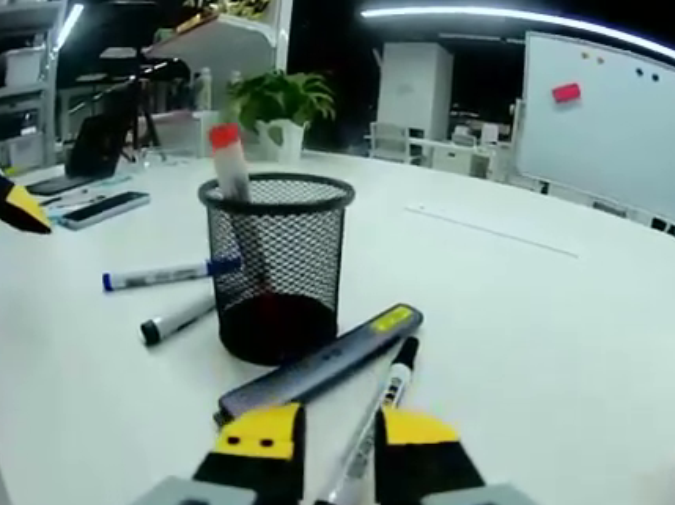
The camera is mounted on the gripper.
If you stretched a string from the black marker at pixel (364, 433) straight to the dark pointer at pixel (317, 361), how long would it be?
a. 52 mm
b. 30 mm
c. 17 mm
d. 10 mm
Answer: a. 52 mm
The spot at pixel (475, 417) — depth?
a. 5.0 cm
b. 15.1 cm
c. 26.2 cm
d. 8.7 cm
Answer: b. 15.1 cm
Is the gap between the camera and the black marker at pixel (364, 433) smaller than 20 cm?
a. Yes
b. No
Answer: a. Yes
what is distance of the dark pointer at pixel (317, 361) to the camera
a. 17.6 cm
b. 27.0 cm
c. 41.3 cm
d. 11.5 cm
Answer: a. 17.6 cm
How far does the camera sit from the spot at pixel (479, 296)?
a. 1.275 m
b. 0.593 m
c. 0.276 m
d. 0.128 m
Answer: c. 0.276 m
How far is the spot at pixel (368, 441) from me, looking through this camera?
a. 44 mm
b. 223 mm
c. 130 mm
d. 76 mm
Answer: c. 130 mm
